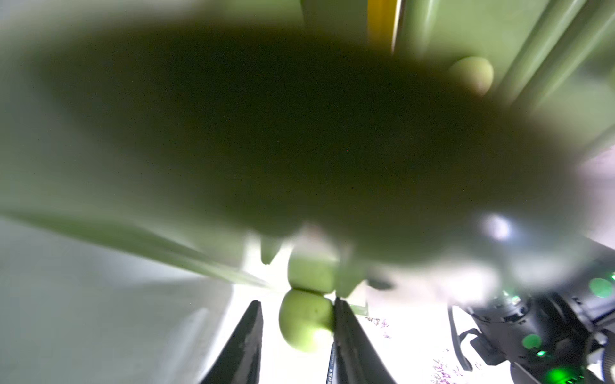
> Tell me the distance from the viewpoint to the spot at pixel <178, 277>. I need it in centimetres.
Around 7.7 cm.
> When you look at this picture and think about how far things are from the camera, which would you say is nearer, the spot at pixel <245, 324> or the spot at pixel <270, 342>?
The spot at pixel <245, 324>.
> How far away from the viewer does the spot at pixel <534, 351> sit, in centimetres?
Around 19.0 cm.
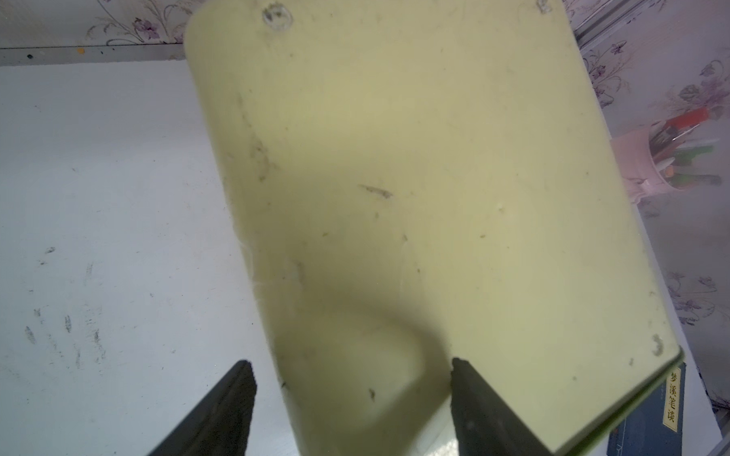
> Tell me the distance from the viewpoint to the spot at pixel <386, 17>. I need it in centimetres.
Around 10.9 cm.
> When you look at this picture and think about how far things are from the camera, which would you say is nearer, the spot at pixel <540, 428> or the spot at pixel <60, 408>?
The spot at pixel <540, 428>.
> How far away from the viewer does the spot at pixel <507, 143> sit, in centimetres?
Around 12.4 cm.
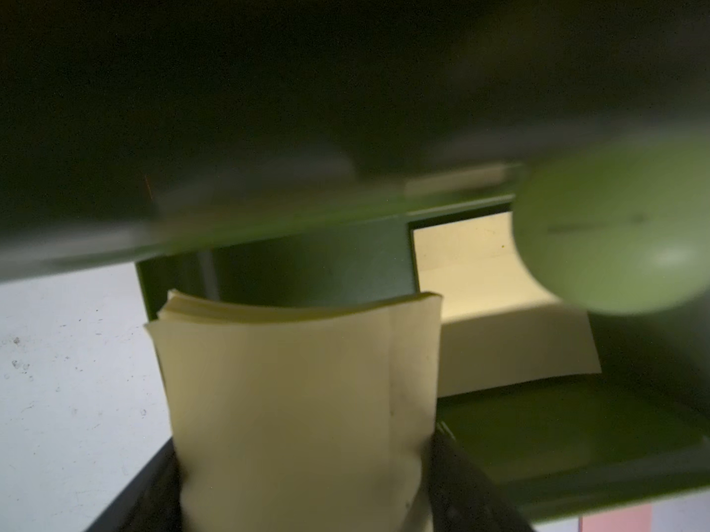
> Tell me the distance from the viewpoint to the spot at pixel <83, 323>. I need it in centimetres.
Around 21.2 cm.
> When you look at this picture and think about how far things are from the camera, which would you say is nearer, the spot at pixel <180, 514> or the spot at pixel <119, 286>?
The spot at pixel <180, 514>.
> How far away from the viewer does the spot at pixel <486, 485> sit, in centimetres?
Around 7.7 cm.
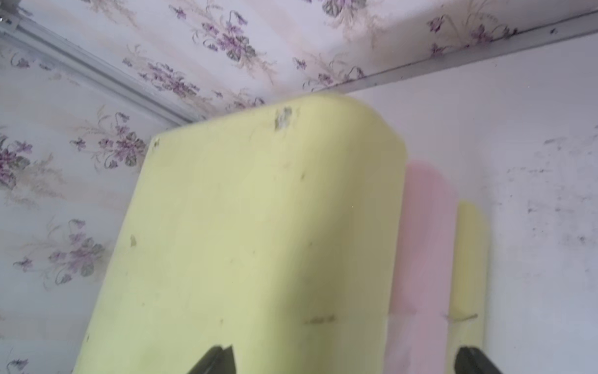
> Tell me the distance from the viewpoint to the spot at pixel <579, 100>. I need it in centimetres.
Around 26.3 cm.
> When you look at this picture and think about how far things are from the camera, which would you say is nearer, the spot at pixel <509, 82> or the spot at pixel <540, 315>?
The spot at pixel <540, 315>.
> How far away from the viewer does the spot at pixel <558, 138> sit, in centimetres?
Around 26.6 cm.
